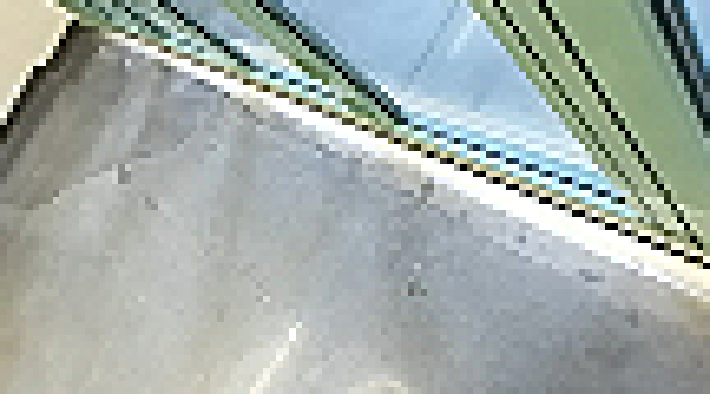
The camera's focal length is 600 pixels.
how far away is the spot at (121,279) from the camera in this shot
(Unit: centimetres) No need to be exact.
245 centimetres.
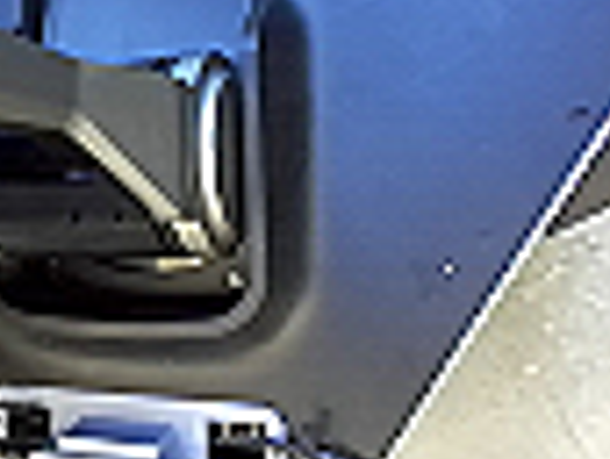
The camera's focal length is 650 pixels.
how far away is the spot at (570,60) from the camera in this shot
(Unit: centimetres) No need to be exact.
38 centimetres.
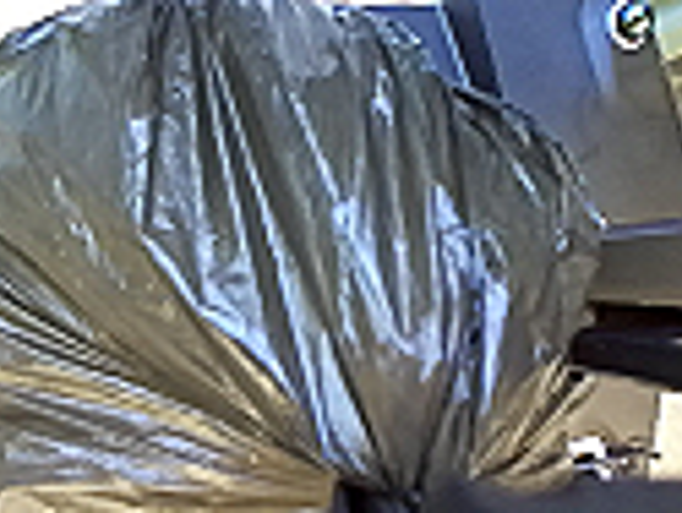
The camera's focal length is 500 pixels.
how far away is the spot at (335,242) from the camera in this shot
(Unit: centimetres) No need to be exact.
13 centimetres.
